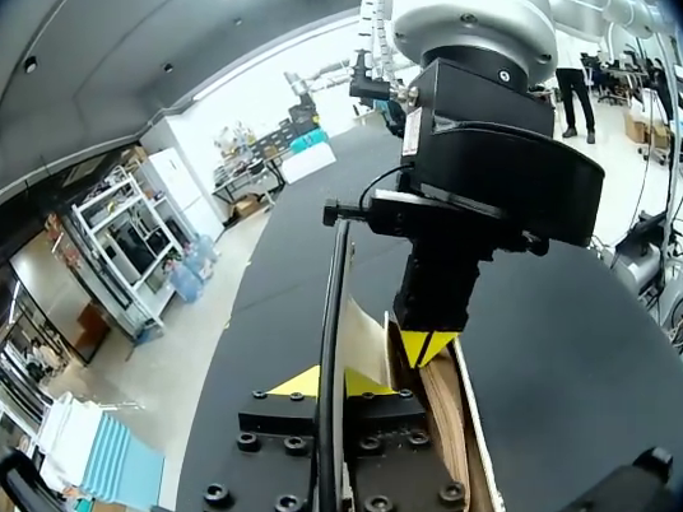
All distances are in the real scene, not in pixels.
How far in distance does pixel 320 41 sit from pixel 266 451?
6.53m

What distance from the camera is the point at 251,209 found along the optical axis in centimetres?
512.1

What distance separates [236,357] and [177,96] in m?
6.27

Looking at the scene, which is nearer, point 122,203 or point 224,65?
point 122,203

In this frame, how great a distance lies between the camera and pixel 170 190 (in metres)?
3.81

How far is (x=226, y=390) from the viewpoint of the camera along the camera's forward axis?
387 mm

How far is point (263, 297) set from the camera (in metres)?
0.59

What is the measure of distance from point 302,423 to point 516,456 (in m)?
0.23

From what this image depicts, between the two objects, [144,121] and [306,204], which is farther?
[144,121]

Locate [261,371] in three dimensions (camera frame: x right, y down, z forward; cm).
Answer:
(-12.9, 18.6, 39.6)

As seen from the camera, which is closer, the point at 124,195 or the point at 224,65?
the point at 124,195

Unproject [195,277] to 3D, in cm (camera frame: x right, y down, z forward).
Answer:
(-182.4, 24.3, 302.4)

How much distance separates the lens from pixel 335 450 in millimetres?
64

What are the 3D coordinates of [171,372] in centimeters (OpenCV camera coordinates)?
(-156.6, 105.6, 195.4)

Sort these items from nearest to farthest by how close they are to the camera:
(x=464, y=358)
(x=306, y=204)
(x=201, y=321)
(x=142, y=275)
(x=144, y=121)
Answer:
(x=464, y=358) < (x=306, y=204) < (x=201, y=321) < (x=142, y=275) < (x=144, y=121)

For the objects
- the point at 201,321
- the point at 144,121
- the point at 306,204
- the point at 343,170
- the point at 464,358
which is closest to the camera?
the point at 464,358

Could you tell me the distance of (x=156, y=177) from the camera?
11.975ft

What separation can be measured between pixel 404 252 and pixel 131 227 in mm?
3876

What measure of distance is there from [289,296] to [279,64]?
19.746ft

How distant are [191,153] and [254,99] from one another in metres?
1.77

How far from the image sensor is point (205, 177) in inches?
197.98

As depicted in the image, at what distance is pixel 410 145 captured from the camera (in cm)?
13.5

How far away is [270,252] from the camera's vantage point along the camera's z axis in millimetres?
781
